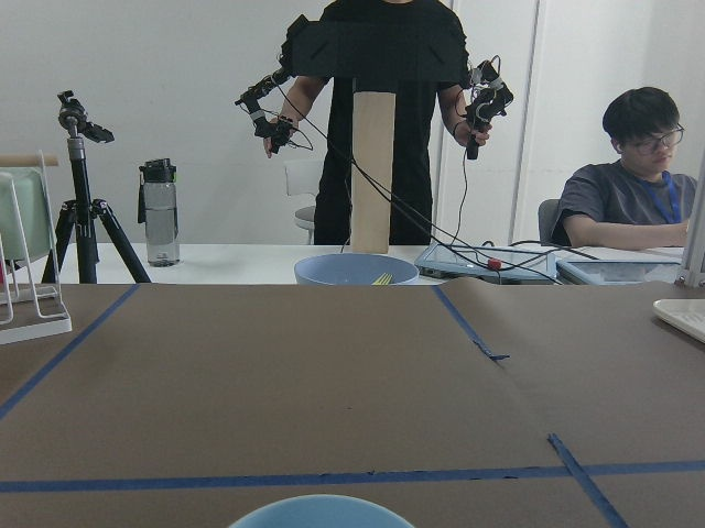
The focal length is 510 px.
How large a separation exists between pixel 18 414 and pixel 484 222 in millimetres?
2498

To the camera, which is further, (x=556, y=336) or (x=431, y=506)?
(x=556, y=336)

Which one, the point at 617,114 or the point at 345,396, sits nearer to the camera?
the point at 345,396

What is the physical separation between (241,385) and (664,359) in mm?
407

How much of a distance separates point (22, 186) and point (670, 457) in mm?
607

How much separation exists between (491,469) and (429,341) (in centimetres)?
20.0

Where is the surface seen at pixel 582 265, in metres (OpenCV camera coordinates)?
(0.506, -0.003, 1.133)

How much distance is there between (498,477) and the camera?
32.8 centimetres

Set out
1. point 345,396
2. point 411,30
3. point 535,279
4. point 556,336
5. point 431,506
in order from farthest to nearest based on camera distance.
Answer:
point 411,30
point 535,279
point 556,336
point 345,396
point 431,506

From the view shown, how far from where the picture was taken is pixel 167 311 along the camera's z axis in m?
0.586

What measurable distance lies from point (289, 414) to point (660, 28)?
2919mm

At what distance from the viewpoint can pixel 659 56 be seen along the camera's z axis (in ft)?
8.315

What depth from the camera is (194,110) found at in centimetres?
234.9

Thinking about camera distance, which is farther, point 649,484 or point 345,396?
point 345,396

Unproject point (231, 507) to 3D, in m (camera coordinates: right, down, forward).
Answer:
(-0.070, 0.139, 0.296)

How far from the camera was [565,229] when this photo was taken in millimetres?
1548

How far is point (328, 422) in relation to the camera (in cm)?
38.1

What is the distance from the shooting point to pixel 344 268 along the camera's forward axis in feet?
2.897

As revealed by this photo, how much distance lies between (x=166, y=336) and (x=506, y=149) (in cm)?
236.5

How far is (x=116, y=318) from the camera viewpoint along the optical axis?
1.848ft

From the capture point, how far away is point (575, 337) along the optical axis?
0.551 metres

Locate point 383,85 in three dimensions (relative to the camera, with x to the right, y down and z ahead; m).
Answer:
(0.072, -0.426, 1.199)

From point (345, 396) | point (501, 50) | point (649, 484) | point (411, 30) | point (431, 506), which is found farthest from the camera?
point (501, 50)
